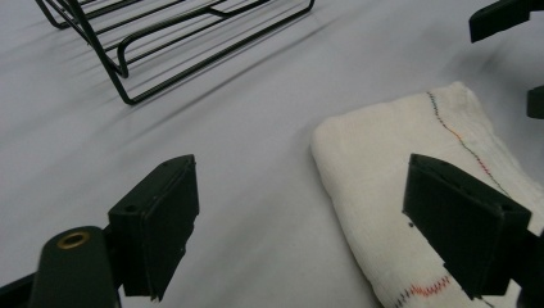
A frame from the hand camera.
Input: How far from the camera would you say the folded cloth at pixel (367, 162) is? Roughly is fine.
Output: About 17 cm.
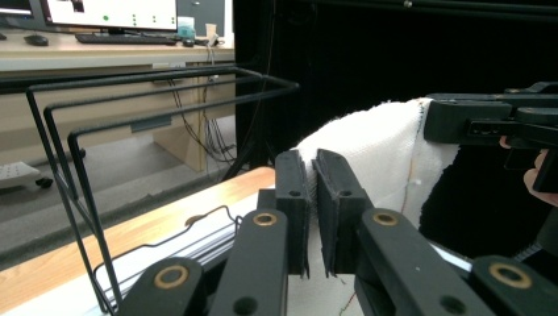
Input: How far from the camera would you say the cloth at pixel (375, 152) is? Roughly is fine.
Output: About 15 cm.
